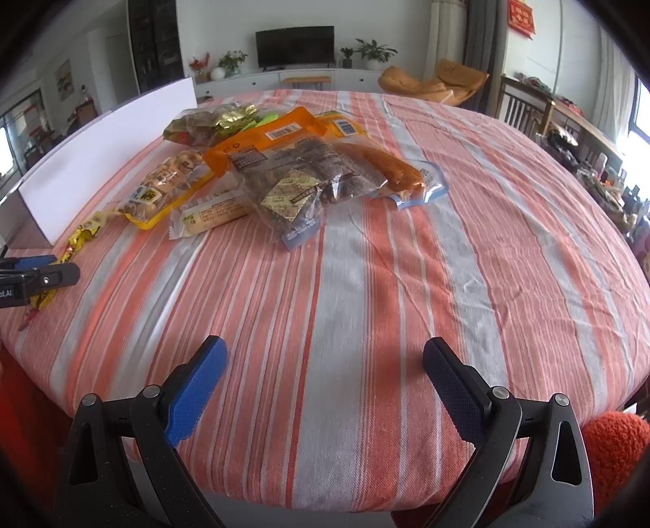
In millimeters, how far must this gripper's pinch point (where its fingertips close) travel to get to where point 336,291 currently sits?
26

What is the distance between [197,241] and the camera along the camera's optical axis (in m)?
0.167

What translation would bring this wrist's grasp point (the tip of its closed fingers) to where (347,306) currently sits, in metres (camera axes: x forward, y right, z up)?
(0.003, 0.012, 0.017)

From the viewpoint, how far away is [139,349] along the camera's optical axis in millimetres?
113

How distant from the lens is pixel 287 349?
117 mm

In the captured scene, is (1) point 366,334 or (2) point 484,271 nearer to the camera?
(1) point 366,334

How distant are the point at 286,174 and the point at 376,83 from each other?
2812mm

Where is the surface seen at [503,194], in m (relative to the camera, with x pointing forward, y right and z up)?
(0.209, 0.195, 0.079)

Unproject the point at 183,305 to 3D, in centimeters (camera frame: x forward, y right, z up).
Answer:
(13.4, -8.4, -2.2)

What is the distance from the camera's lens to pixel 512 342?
110 mm

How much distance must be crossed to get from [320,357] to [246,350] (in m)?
0.037

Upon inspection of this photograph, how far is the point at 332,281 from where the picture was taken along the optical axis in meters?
0.142

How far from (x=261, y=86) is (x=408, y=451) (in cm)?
311.4

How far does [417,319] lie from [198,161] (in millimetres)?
244

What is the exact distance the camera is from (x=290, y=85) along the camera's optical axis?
7.240 ft

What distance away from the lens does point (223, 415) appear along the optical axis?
95 millimetres

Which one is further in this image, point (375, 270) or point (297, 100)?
point (297, 100)

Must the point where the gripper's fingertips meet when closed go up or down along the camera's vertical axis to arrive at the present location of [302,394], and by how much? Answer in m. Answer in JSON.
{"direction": "down", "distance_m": 0.020}

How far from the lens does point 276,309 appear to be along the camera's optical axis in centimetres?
13.2

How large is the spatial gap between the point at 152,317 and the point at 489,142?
0.508m

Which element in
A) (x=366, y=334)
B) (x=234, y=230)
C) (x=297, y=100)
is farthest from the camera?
(x=297, y=100)

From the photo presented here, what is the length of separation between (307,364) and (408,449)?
0.206ft

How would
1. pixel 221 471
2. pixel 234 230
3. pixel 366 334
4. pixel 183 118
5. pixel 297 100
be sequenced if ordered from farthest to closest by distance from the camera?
pixel 297 100 → pixel 183 118 → pixel 234 230 → pixel 366 334 → pixel 221 471

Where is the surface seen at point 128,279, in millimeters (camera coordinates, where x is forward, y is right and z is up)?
(147, -145, -8)

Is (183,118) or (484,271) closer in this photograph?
(484,271)

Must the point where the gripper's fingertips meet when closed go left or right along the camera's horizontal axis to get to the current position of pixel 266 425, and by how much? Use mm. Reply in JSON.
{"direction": "left", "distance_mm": 26}

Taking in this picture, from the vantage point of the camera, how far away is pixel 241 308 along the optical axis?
5.21 inches
